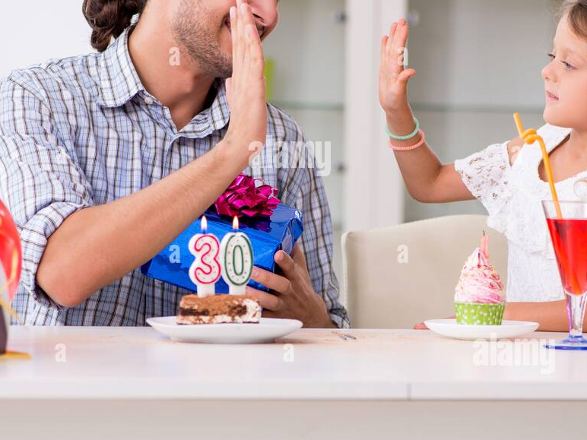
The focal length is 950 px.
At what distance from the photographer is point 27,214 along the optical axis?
1501 millimetres

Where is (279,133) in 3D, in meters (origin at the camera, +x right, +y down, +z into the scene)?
(-0.03, -0.20, 2.14)

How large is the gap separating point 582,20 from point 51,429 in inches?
58.7

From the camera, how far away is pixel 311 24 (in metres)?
3.70

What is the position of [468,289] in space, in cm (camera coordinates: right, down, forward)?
(23, 9, 126)

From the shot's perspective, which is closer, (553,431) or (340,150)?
(553,431)

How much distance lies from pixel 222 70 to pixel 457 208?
2.11 metres

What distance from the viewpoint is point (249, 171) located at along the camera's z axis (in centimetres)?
203

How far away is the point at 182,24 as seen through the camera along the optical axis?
196 centimetres

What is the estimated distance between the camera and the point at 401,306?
202cm

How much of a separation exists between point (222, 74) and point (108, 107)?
257 millimetres

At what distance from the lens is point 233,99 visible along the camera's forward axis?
1448mm

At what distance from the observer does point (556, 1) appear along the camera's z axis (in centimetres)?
377

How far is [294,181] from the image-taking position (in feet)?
6.84

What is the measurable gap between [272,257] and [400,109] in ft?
2.38

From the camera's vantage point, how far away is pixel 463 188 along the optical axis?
2299mm

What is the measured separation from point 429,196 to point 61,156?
38.4 inches

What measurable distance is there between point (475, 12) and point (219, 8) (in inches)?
83.7

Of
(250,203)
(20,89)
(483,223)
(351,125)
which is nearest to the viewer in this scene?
(250,203)

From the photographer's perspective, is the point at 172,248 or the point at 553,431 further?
the point at 172,248

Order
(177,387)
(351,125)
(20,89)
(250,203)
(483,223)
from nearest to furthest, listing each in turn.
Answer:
(177,387) → (250,203) → (20,89) → (483,223) → (351,125)

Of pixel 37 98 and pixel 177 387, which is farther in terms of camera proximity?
pixel 37 98

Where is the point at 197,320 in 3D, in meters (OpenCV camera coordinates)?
(-0.12, 0.12, 1.16)
